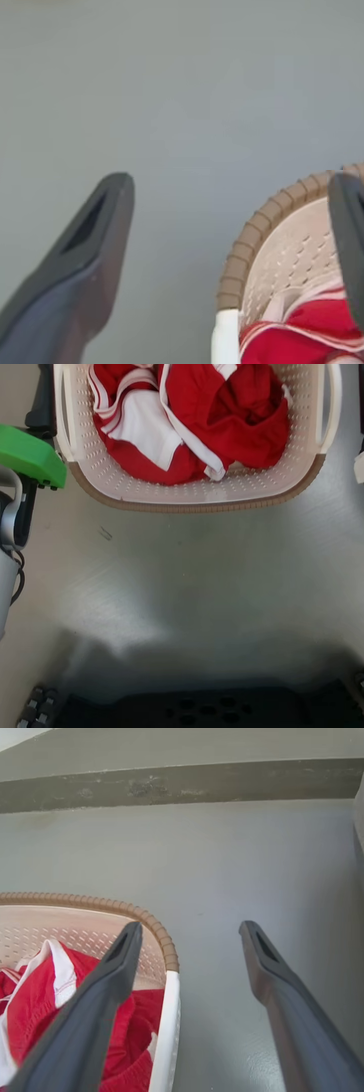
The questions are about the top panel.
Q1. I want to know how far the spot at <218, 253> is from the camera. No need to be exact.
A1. 32cm.

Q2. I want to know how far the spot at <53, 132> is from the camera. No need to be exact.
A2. 36cm.

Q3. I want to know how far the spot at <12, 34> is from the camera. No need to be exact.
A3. 40cm.

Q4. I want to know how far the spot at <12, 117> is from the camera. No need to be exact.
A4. 37cm.

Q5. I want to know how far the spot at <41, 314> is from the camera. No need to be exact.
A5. 7cm.

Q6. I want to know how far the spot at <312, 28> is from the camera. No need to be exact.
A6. 41cm.

